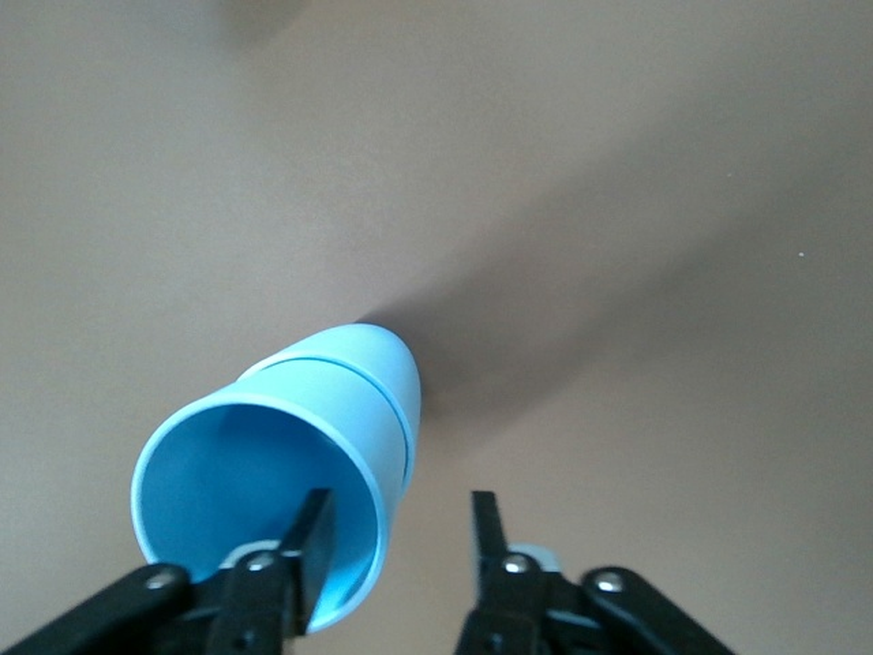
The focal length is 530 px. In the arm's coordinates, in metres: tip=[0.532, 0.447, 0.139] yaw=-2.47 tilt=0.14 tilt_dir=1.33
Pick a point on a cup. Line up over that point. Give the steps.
Cup: at (322, 415)
Going straight down, the gripper lands at: (405, 521)
Offset right in the picture ≈ -0.022 m
Offset up in the picture ≈ 0.038 m
Picture right, in the arm's axes = (cos(yaw), sin(yaw)) = (cos(-2.47), sin(-2.47)) = (-0.783, -0.622)
Picture up, in the arm's axes = (-sin(yaw), cos(yaw)) = (0.622, -0.783)
Move = offset right × picture right + offset up × picture up = -0.022 × (-0.783, -0.622) + 0.038 × (0.622, -0.783) = (0.041, -0.016) m
New position = tip + move = (0.532, 0.447) + (0.041, -0.016) = (0.573, 0.431) m
Distance to move = √(0.041² + (-0.016)²) = 0.044 m
Lined up before moving (within 0.02 m)? 0.044 ≥ 0.02, so no
